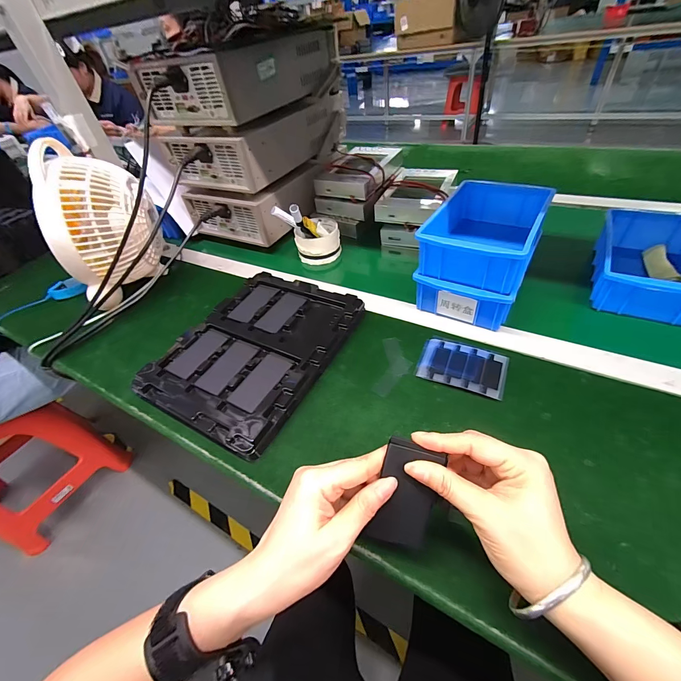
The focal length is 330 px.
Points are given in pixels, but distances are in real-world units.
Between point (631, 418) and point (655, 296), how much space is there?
18.4 centimetres

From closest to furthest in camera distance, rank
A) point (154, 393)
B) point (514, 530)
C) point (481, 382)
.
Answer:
point (514, 530), point (481, 382), point (154, 393)

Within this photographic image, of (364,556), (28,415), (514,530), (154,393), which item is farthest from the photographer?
(28,415)

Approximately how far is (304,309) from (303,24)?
0.509 metres

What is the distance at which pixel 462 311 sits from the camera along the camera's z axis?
1.526 ft

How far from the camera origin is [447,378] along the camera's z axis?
405mm

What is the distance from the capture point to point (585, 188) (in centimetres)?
74.9

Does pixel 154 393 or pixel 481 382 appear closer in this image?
pixel 481 382

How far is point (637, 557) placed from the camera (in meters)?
0.270

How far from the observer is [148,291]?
62.9 centimetres

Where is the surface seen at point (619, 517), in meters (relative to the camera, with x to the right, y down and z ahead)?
(0.248, 0.158, 0.291)

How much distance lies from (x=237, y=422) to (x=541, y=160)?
99.3 cm

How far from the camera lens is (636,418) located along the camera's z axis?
347 mm

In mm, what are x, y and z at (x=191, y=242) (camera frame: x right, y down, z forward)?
(-361, -237, 795)

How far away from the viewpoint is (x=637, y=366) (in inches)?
15.20

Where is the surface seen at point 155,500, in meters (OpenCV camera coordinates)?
(-0.626, 0.543, 1.109)

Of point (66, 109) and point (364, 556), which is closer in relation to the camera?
point (364, 556)

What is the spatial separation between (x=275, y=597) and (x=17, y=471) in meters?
1.513

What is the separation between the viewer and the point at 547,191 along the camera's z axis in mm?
478

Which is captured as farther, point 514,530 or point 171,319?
point 171,319

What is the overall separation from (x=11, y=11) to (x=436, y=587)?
0.918 m

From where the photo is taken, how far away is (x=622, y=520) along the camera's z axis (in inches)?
11.41

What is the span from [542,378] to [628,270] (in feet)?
1.015
